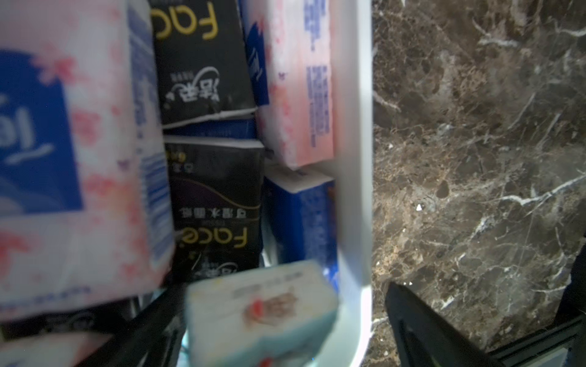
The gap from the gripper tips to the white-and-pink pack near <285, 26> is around 10 cm.
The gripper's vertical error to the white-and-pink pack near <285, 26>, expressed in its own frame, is 10 cm up.
